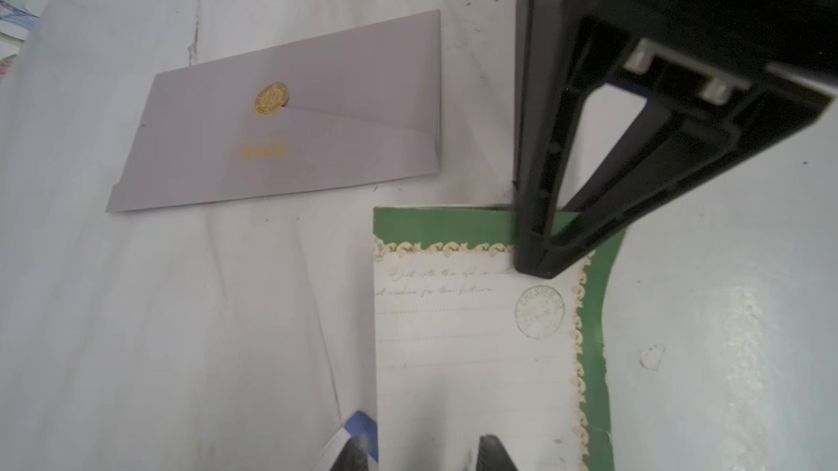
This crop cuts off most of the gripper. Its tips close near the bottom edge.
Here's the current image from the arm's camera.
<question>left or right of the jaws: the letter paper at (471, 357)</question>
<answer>right</answer>
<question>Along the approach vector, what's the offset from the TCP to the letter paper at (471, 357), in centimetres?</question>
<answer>3.8</answer>
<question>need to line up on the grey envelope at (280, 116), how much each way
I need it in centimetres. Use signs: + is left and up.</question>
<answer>+9.0, +5.6</answer>
